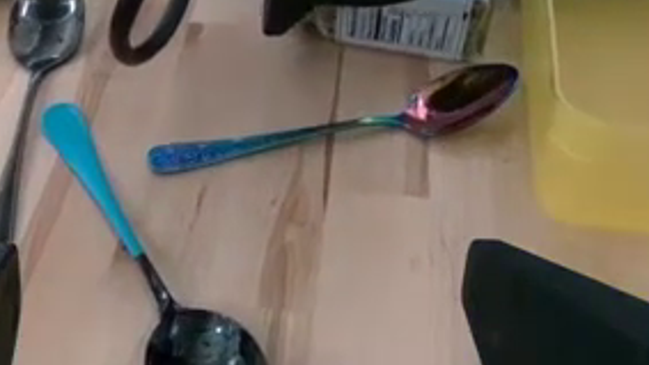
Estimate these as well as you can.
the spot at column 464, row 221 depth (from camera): 13.2 inches
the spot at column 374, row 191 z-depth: 13.5 inches
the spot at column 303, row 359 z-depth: 11.4 inches
